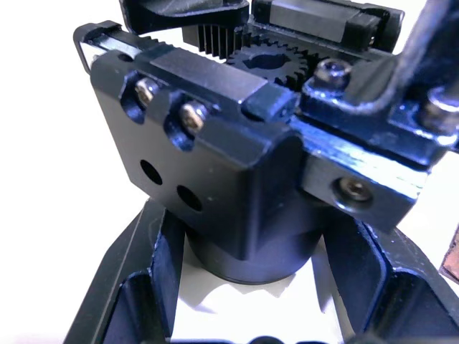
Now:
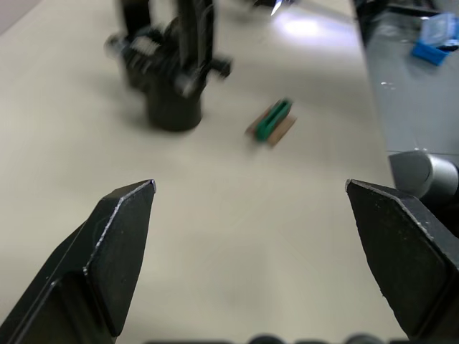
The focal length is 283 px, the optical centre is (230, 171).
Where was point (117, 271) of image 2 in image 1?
on the gripper
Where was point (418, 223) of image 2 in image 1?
on the gripper
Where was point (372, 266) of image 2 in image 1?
on the gripper
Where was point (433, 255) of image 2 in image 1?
on the gripper
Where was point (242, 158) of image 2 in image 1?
out of view
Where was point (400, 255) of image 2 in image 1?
on the gripper
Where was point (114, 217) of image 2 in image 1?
on the gripper
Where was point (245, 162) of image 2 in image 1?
out of view
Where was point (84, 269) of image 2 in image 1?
on the gripper
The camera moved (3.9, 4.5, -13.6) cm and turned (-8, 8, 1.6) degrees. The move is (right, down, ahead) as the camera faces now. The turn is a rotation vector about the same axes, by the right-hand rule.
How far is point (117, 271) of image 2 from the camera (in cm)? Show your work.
Same point in image 1: it moves with the camera, so can't triangulate
Estimated depth ≈ 6.8 cm
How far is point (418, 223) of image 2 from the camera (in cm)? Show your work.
Same point in image 1: it moves with the camera, so can't triangulate
Estimated depth ≈ 6.6 cm
